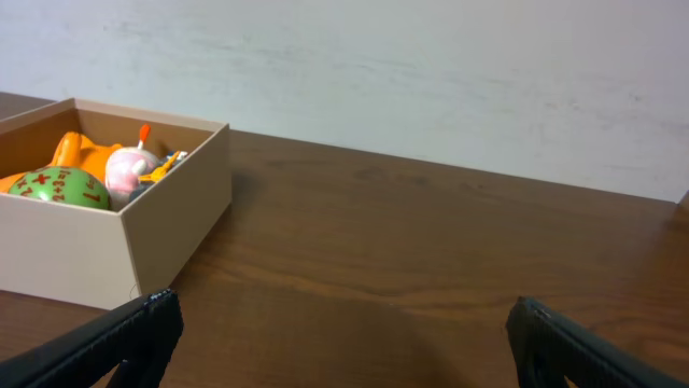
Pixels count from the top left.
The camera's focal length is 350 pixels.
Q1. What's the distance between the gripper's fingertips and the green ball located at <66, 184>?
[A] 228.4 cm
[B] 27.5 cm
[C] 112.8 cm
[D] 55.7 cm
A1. [B]

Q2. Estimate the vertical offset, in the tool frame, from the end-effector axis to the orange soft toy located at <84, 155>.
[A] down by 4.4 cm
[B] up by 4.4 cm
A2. [A]

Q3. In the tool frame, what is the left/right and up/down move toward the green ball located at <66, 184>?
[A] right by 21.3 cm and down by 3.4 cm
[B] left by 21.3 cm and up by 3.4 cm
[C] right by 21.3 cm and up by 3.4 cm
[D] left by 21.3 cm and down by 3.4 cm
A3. [D]

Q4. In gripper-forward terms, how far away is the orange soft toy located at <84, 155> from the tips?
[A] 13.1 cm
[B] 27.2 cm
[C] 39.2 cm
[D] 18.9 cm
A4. [B]

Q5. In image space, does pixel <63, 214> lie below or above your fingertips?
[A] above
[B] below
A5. [A]

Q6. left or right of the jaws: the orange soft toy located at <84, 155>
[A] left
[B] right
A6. [A]

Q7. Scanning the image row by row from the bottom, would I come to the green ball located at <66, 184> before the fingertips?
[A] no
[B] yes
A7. [A]

